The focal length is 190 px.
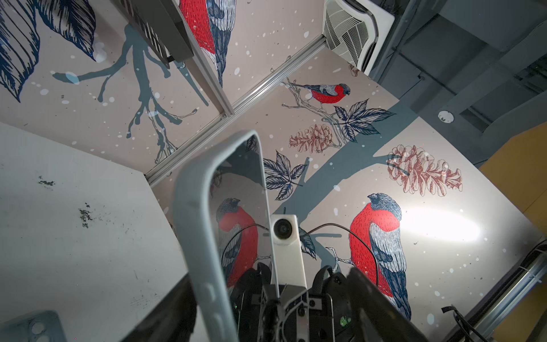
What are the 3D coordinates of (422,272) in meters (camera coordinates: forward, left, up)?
(0.598, -0.466, -0.306)

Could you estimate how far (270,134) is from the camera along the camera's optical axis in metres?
0.79

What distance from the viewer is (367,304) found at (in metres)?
0.07

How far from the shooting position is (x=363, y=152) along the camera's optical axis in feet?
2.30

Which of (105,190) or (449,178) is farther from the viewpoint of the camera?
(449,178)

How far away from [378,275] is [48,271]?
0.77 meters

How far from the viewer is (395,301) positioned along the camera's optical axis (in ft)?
1.93

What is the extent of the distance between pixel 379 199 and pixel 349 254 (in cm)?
19.9

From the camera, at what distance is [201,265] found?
2.54 inches

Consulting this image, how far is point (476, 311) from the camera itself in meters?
0.56

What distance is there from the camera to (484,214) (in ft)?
2.02

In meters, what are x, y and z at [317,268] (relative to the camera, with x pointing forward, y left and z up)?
(0.630, -0.147, -0.310)

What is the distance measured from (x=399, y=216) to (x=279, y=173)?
0.43m

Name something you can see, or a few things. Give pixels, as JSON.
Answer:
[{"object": "pale grey-blue phone case", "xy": [195, 213]}]

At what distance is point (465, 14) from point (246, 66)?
1903 mm

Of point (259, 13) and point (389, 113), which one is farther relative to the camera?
point (389, 113)

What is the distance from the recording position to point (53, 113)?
1.491 ft

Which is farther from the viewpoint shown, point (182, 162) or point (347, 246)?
point (182, 162)
